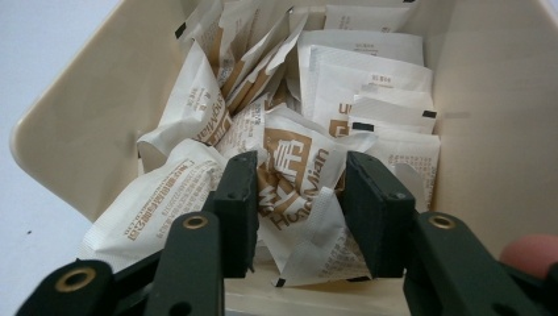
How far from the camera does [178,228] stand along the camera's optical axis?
0.067 metres

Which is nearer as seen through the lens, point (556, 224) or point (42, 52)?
point (556, 224)

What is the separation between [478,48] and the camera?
10.1cm

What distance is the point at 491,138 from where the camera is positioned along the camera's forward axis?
90mm

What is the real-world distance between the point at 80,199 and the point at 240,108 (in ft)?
0.302

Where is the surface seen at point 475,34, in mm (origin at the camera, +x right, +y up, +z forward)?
(72, 45, 103)

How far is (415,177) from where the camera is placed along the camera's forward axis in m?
0.118

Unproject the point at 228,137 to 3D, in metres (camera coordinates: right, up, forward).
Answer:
(-0.025, 0.011, 0.146)

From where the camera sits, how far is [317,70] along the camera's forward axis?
12.1cm

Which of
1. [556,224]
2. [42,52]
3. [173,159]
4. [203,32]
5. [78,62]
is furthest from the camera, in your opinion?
[42,52]

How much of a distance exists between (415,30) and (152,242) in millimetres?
163

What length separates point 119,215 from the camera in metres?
0.097

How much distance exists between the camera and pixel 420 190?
120 millimetres

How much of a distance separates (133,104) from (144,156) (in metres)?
0.021

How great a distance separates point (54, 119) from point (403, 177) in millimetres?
123

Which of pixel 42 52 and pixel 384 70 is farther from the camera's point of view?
pixel 42 52

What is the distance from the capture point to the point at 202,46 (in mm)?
142

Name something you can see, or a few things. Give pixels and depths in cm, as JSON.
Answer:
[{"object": "cream drawer", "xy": [73, 124], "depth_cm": 8.8}, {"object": "white sachet", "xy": [298, 198], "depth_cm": 9.0}]
